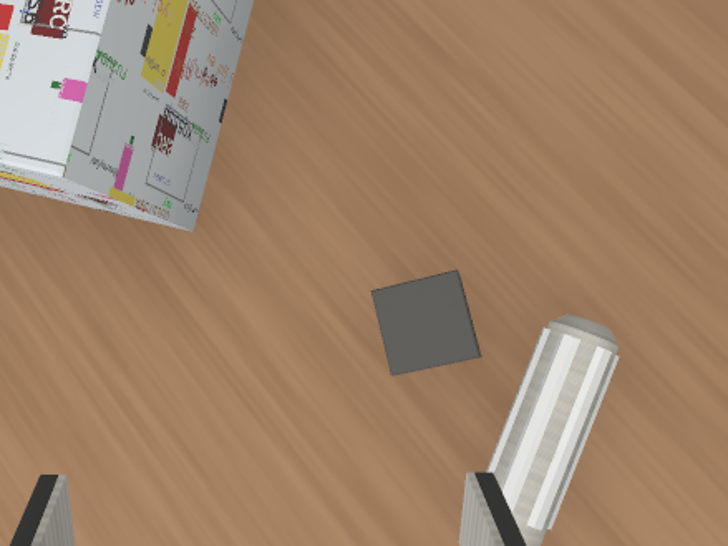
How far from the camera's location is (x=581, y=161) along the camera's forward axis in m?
0.196

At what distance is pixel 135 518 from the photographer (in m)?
0.205

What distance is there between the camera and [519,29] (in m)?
0.202

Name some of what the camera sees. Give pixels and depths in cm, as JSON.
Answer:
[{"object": "screwdriver", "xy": [548, 433], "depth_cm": 17.5}, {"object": "cube", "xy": [425, 322], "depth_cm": 17.8}]

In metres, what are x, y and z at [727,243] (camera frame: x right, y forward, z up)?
(0.083, 0.189, 0.007)

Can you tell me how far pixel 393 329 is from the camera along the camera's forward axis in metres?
0.178

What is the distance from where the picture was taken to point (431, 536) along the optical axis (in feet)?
0.631

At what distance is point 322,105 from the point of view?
0.684 feet

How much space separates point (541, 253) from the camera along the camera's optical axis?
7.69 inches

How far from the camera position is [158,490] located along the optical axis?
8.05 inches
